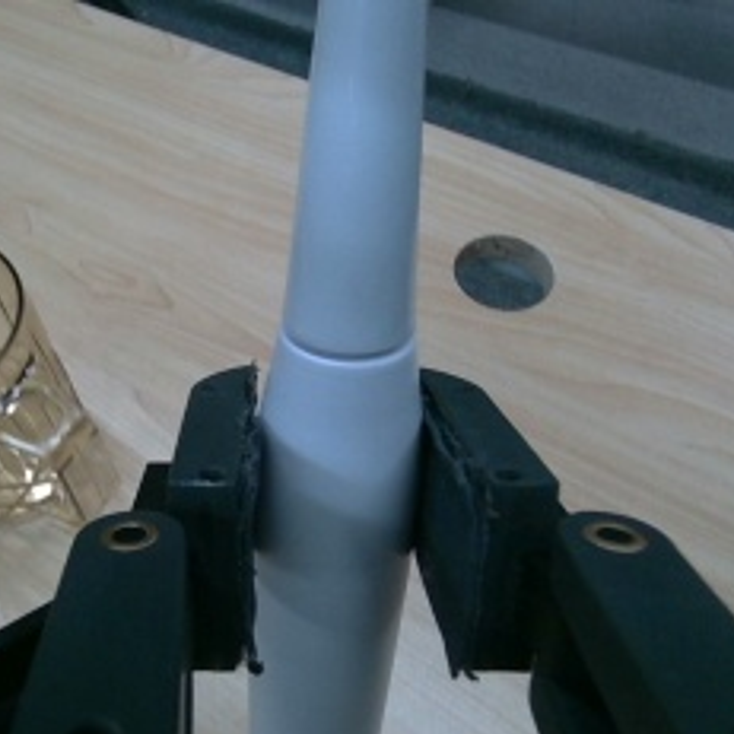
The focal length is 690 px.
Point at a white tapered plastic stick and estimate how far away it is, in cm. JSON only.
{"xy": [341, 414], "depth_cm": 8.4}
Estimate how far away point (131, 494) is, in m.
0.297
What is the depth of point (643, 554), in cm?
6.6
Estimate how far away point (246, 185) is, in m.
0.391
